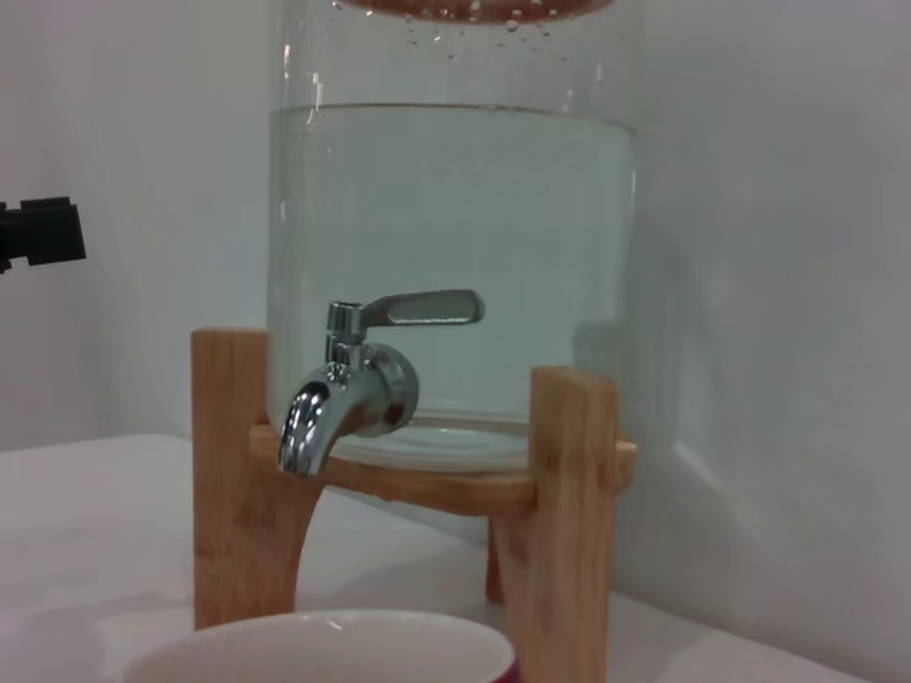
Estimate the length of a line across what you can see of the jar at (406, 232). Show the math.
True span ≈ 14.1 cm
Edges: (271, 229), (628, 237)
Span in the image = √((628 − 271)² + (237 − 229)²) = 357 px
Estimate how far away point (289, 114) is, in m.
0.32
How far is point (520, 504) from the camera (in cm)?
30.7
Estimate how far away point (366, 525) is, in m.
0.57
